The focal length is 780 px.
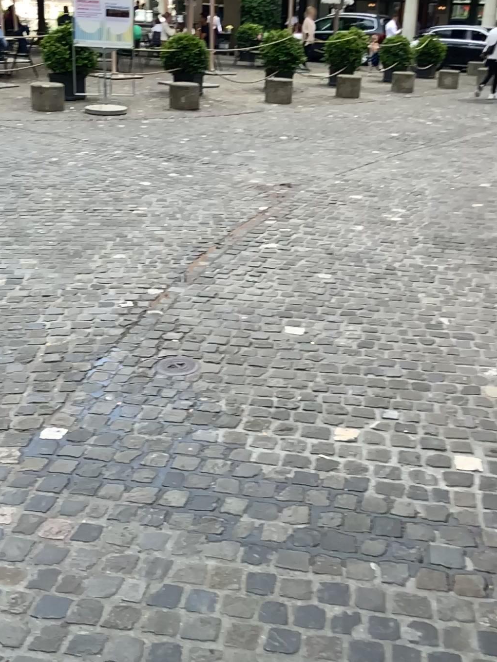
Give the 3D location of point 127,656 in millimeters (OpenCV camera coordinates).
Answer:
(-298, 802, 1927)

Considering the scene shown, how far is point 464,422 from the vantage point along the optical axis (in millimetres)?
3169

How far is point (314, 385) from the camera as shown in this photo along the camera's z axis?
3458 millimetres

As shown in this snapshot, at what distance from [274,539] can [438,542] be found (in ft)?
1.66

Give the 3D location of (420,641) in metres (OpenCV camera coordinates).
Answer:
(0.44, 0.80, 2.00)

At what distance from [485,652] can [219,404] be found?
5.17 ft

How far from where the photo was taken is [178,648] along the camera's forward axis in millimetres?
1954

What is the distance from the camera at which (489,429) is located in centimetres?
311

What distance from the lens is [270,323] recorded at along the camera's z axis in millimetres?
4151

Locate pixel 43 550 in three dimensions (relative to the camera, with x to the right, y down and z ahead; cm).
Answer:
(-61, 65, 232)

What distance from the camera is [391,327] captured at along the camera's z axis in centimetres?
415

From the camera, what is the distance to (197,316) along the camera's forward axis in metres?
4.23

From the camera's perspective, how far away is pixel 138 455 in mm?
2868

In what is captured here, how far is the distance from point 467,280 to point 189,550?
124 inches

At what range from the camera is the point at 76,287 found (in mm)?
4599
